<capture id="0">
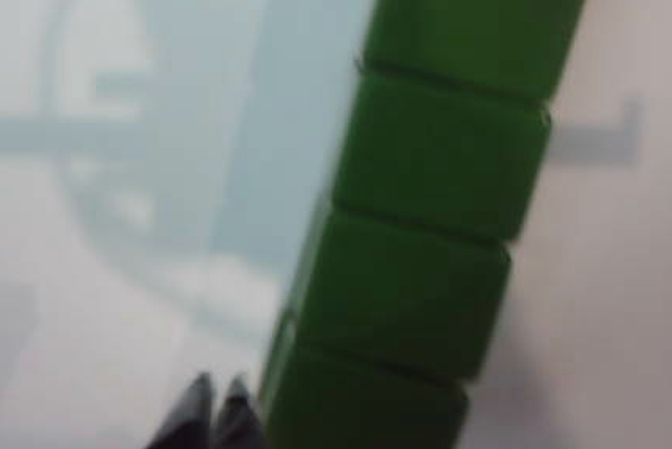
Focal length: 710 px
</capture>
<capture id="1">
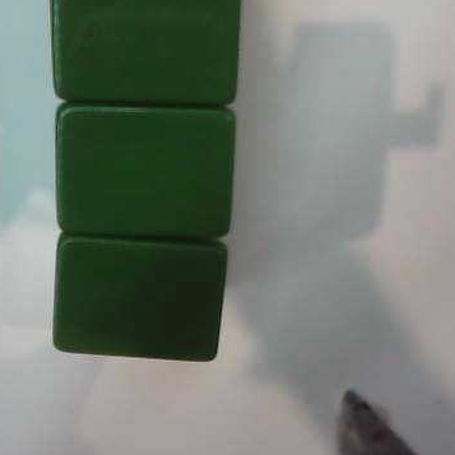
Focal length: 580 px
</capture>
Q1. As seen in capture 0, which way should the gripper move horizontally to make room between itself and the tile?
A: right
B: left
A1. B

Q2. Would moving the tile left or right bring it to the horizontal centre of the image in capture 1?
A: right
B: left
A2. A

